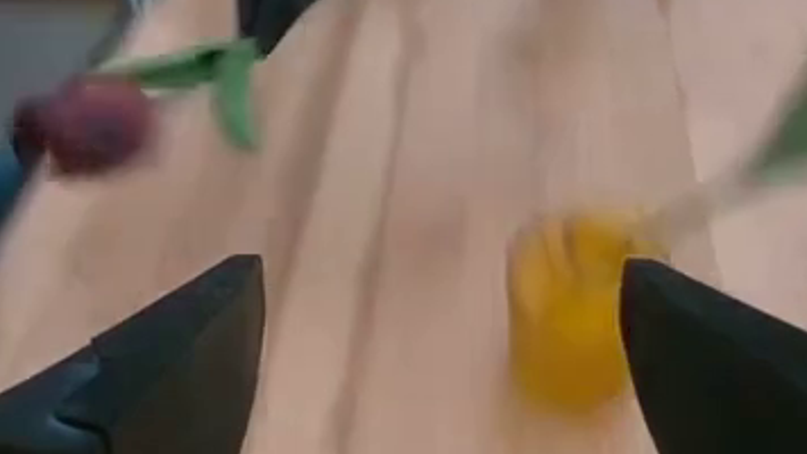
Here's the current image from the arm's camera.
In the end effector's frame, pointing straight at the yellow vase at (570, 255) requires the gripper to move down.
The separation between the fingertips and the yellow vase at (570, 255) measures 0.204 metres.
